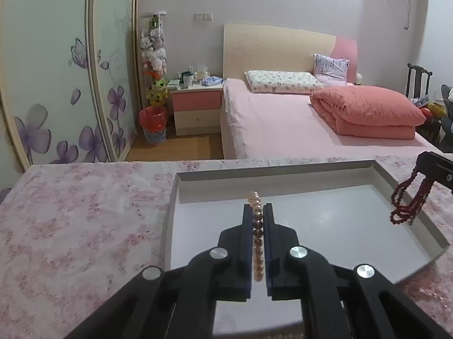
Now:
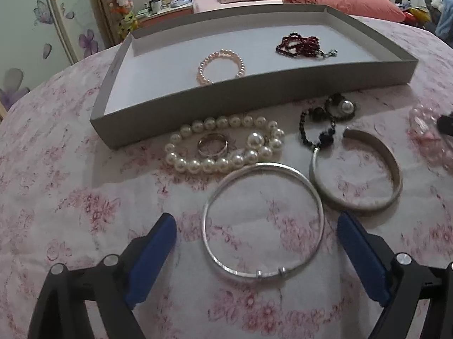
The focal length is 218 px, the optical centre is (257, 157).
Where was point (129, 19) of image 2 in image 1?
[160, 86]
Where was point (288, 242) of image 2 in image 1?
out of view
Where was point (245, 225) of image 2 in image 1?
out of view
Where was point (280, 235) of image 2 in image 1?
out of view
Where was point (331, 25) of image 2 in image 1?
[376, 184]
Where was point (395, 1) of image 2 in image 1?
[414, 95]
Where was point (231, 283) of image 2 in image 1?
out of view
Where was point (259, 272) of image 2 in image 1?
out of view
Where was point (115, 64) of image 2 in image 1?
[168, 234]
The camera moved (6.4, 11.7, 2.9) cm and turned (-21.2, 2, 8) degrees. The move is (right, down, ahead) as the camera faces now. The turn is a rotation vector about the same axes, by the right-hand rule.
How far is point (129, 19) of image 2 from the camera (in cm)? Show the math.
In image 1: (160, 86)
Lens distortion: too large to triangulate
Depth by eye ≈ 137.7 cm
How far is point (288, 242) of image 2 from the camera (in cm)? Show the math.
In image 1: out of view, so can't triangulate
Depth by eye ≈ 11.0 cm
